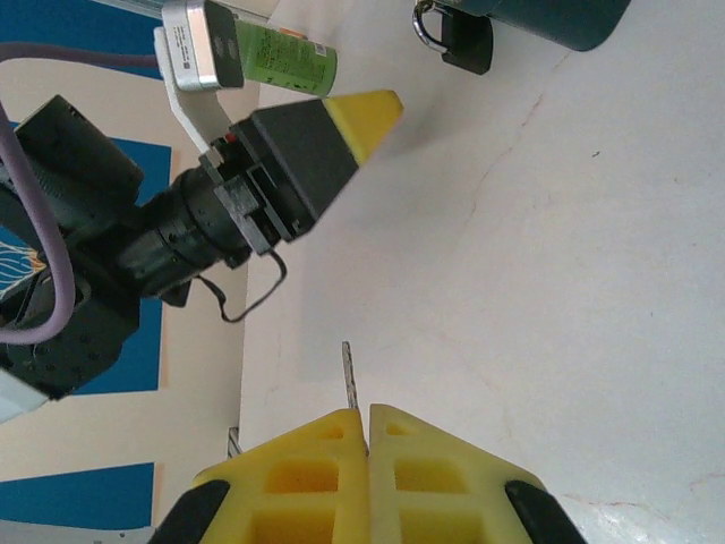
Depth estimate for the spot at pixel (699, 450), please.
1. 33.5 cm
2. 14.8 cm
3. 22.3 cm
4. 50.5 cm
2.
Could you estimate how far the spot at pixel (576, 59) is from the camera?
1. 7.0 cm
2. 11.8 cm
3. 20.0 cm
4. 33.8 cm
3.
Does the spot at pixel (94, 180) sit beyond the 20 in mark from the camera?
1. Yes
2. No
2.
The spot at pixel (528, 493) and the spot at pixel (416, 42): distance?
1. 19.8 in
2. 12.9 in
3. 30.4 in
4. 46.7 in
2.
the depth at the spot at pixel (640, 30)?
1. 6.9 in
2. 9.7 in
1.
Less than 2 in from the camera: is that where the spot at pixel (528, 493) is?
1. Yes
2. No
2.
